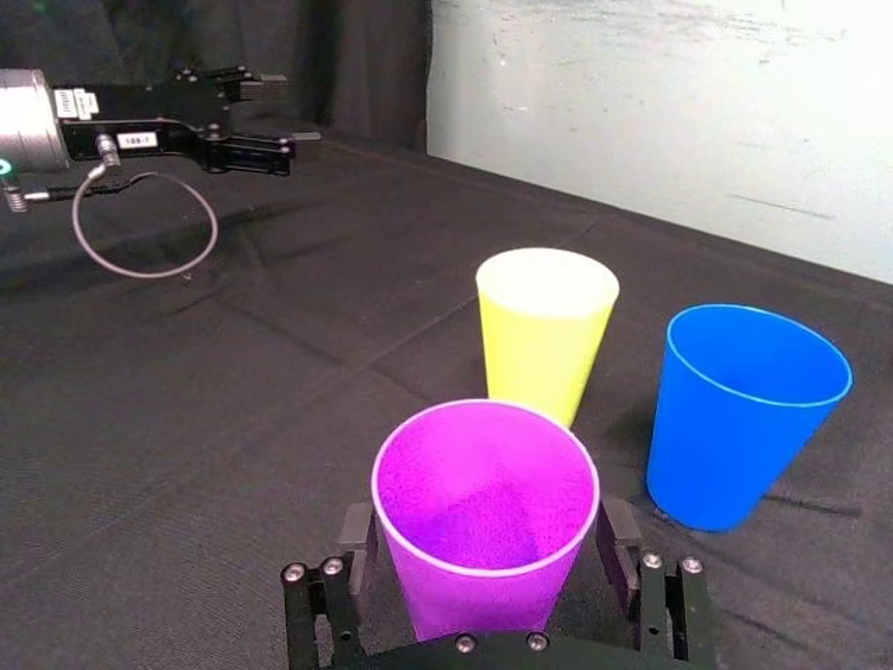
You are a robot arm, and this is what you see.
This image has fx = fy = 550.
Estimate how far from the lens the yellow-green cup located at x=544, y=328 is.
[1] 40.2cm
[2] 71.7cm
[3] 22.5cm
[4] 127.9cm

[3]

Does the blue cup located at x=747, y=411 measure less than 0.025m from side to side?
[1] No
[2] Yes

[1]

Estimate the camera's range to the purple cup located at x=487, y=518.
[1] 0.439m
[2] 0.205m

[2]

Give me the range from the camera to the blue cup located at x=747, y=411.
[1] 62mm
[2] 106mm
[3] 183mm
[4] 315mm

[3]

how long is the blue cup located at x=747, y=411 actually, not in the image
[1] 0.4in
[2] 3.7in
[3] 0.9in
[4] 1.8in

[2]

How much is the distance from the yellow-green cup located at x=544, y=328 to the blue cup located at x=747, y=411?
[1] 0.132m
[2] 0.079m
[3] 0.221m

[2]

